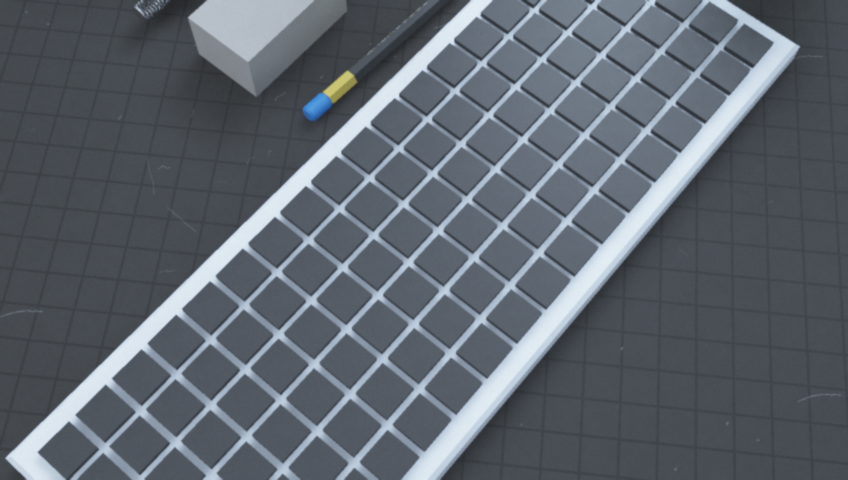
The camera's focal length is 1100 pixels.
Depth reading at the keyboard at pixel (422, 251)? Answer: about 45.1 cm
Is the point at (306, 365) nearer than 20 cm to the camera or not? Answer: nope
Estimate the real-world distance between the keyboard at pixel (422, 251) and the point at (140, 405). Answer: about 12.7 cm
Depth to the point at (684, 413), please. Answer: about 44.1 cm
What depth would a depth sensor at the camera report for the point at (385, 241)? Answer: about 45.6 cm
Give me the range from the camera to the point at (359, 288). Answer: about 44.4 cm
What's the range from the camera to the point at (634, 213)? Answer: about 46.2 cm
